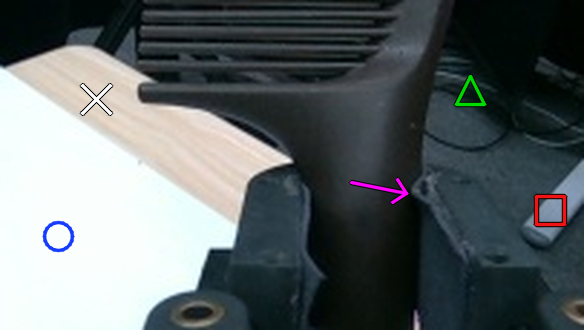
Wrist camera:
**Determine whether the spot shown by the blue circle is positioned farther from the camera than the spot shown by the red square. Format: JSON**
{"estimate": false}

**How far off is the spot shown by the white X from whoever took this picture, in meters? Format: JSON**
{"estimate_m": 0.50}

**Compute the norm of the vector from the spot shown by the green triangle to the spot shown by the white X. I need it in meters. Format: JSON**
{"estimate_m": 1.47}

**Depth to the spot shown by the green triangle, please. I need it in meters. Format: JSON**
{"estimate_m": 1.80}

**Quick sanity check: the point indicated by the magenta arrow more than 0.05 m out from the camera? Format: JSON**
{"estimate": true}

